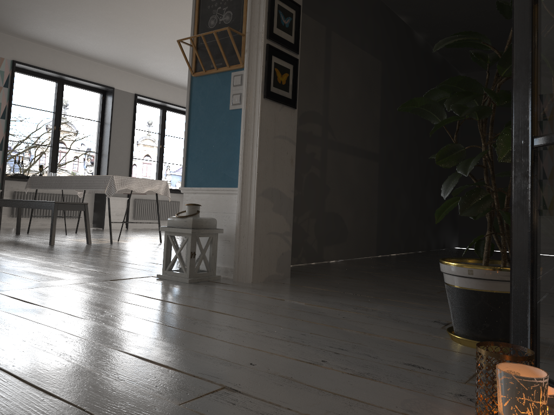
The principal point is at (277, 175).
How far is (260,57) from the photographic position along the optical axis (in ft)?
10.2

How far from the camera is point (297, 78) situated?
11.1ft

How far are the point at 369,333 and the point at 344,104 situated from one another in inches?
132

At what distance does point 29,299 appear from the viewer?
217 centimetres

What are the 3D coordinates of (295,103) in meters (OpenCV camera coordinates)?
(0.13, -0.50, 3.36)

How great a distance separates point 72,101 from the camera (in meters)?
41.3

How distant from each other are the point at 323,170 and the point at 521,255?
3.29 metres

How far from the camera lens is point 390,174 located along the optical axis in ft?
19.0

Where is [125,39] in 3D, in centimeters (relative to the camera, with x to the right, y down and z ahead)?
(-233, -209, 736)

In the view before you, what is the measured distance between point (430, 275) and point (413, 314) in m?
1.71

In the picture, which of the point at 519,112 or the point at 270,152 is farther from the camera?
the point at 270,152

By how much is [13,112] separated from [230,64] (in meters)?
39.8

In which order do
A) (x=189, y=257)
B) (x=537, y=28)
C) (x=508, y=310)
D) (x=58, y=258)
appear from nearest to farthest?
(x=537, y=28) < (x=508, y=310) < (x=189, y=257) < (x=58, y=258)

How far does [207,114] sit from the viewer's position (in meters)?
3.38

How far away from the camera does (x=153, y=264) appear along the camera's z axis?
3.73m

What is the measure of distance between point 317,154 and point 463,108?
9.25 feet

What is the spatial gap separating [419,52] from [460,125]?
197 inches

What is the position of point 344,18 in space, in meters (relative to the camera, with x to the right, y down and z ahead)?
(0.70, -1.61, 4.91)

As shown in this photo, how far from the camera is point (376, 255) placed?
17.9 ft

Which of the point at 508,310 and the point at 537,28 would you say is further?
the point at 508,310

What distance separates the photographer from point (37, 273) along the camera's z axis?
2.98m

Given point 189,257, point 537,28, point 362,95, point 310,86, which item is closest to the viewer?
point 537,28

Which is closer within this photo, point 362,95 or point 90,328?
point 90,328
